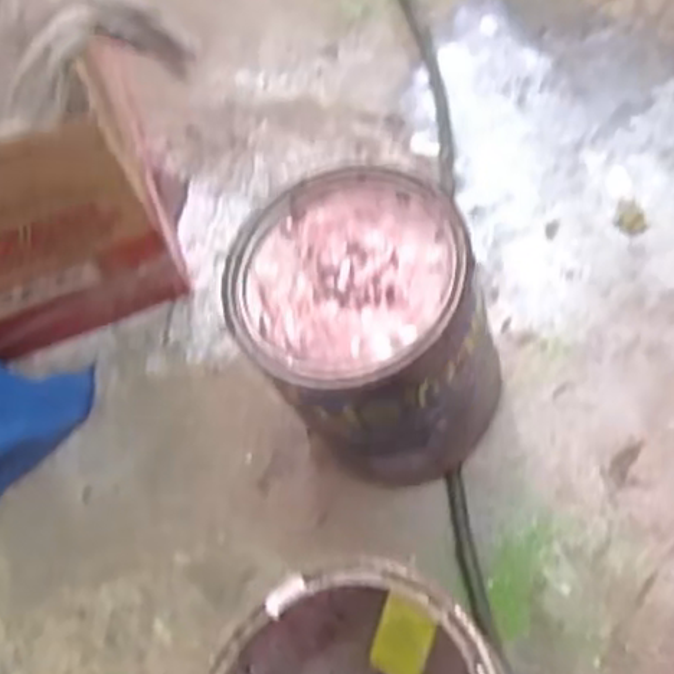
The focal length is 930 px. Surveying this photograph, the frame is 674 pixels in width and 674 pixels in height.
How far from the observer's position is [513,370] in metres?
0.778

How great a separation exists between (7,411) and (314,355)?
0.304 m

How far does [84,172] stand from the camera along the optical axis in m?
0.670

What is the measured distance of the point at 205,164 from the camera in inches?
35.86

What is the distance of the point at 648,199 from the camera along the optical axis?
2.684 feet

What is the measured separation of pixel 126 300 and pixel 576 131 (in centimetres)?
43.8

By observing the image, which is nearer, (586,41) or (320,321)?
(320,321)

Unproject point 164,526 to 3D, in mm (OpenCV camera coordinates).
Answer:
(-125, 137, 768)

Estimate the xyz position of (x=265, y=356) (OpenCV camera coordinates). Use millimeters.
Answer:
(-42, 9, 598)

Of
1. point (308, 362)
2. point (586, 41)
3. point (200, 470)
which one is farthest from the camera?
point (586, 41)

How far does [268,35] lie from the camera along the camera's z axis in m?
0.968

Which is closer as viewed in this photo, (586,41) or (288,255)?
(288,255)

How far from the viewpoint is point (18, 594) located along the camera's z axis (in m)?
0.766

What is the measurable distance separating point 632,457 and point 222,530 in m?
0.320

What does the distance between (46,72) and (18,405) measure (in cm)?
27.2

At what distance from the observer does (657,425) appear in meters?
0.739

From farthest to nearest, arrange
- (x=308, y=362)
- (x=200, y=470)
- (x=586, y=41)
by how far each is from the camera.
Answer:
(x=586, y=41)
(x=200, y=470)
(x=308, y=362)

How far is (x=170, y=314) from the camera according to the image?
2.764 feet

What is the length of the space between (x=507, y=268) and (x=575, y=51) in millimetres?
263

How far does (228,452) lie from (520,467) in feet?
0.758

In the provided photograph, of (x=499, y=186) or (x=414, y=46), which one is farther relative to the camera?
(x=414, y=46)

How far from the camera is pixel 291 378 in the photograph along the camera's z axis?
0.590 m

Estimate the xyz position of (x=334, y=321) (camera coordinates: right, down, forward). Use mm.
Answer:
(0, -11, 604)
